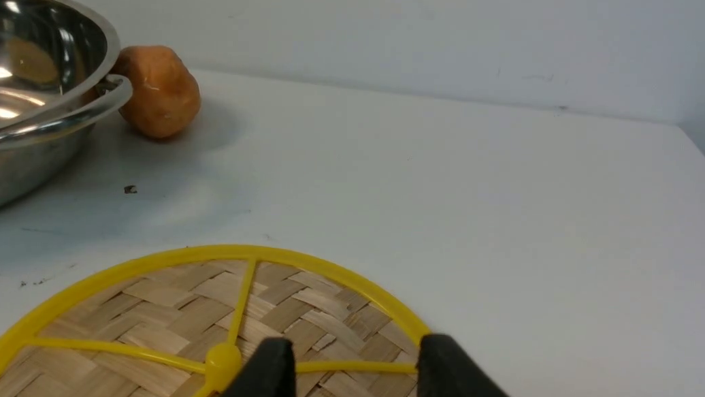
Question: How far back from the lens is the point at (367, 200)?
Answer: 0.441 metres

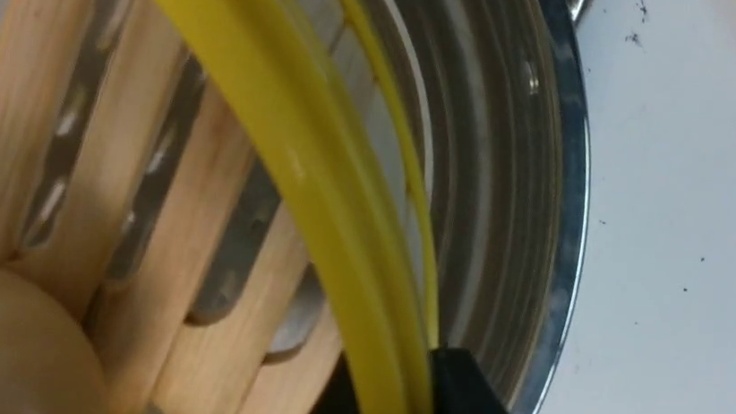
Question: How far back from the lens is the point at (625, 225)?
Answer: 0.256 metres

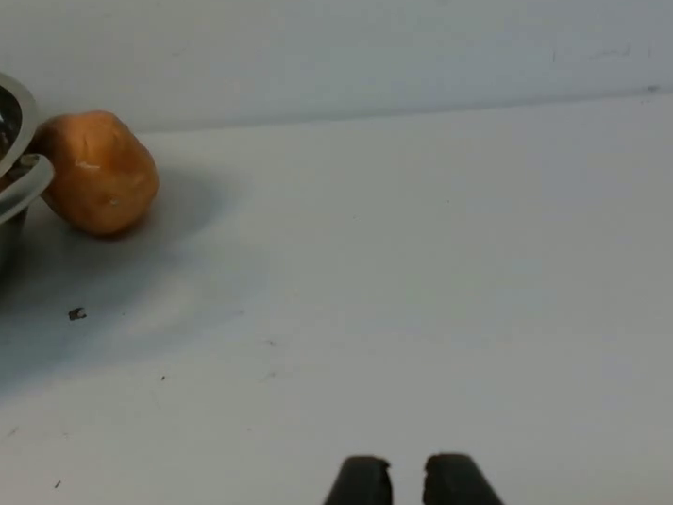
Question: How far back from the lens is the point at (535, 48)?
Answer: 0.577 metres

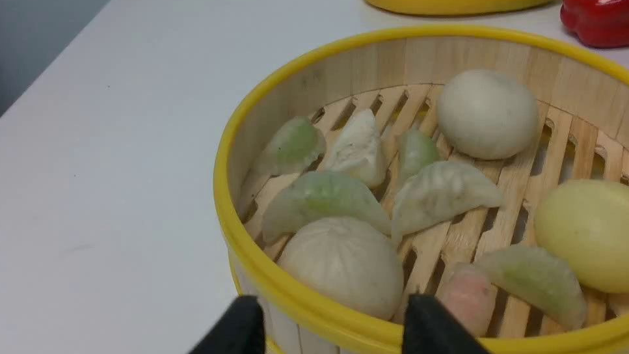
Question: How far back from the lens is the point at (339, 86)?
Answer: 0.357 metres

